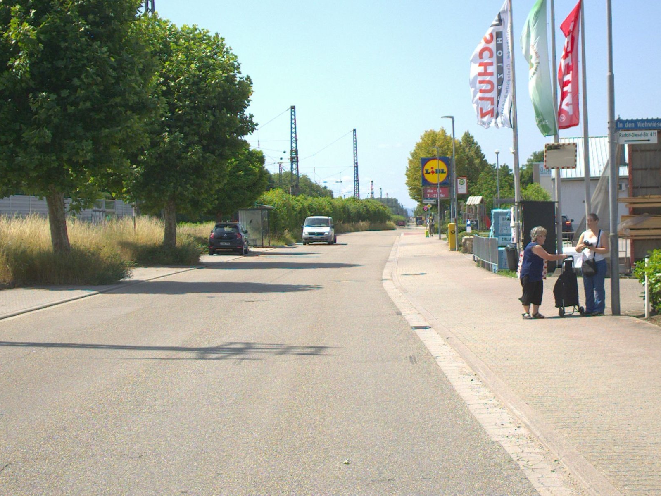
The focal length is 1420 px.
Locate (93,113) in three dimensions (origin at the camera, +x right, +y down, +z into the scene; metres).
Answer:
(-5.95, -3.36, 35.51)

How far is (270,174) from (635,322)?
51.1 m

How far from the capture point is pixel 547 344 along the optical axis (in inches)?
697

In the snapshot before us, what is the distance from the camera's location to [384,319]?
23430mm

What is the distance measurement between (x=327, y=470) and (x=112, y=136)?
91.3ft

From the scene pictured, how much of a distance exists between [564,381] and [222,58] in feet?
136

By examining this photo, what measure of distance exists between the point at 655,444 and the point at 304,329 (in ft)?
38.3

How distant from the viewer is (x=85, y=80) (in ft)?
119

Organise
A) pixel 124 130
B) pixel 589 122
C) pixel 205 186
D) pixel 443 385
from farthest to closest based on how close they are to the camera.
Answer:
1. pixel 205 186
2. pixel 589 122
3. pixel 124 130
4. pixel 443 385

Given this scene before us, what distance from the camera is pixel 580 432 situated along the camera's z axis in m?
10.1

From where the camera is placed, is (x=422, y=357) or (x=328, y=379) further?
(x=422, y=357)

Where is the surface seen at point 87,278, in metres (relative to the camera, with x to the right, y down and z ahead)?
(-6.33, 0.80, 36.87)

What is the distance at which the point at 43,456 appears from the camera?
942 cm

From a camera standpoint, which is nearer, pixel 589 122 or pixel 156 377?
pixel 156 377

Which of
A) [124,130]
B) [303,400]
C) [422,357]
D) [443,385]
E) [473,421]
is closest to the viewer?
[473,421]

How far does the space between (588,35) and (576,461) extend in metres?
31.9

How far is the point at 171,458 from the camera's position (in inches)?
372

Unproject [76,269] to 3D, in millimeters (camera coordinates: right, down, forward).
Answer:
(-6636, 547, 36940)

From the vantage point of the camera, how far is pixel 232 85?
53.1 m

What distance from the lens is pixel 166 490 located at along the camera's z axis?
27.1 ft

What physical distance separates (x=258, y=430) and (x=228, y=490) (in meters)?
2.33

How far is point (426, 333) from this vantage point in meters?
20.5

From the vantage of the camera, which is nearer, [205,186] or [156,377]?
[156,377]
